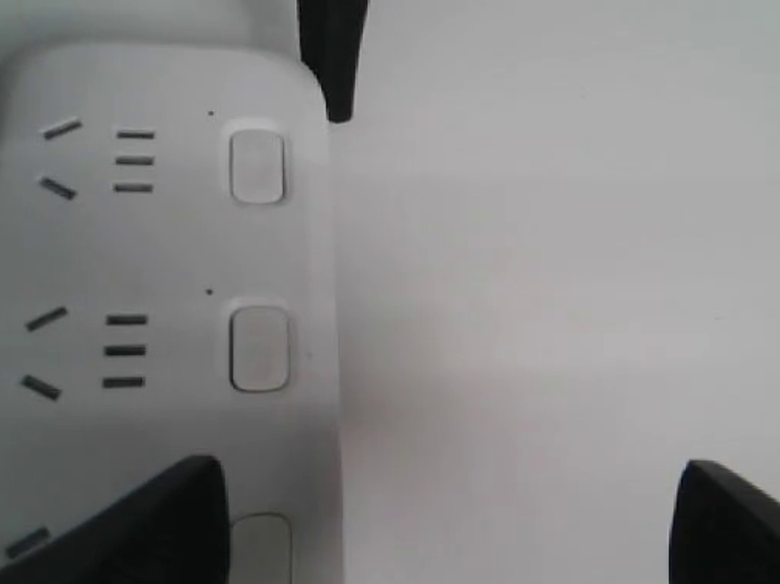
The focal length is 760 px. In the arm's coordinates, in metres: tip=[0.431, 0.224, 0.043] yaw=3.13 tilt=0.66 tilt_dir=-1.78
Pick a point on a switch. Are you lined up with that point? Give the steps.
Switch: pixel (260, 328)
Where the gripper would land if lowered vertically: (405, 557)
Gap right in the image ≈ -0.035 m
Gap up in the image ≈ 0.044 m
Image right, in the arm's axes = (cos(yaw), sin(yaw)) = (cos(3.13), sin(3.13)) = (-1.000, 0.012)
Image up, in the arm's axes = (-sin(yaw), cos(yaw)) = (-0.012, -1.000)
Move = gap right × image right + gap up × image up = -0.035 × (-1.000, 0.012) + 0.044 × (-0.012, -1.000) = (0.034, -0.044) m
Target = tip + move = (0.431, 0.224) + (0.034, -0.044) = (0.465, 0.180) m
Length of the move = √(0.034² + (-0.044)²) = 0.056 m
Lined up (within 0.02 m)? 0.056 ≥ 0.02, so no
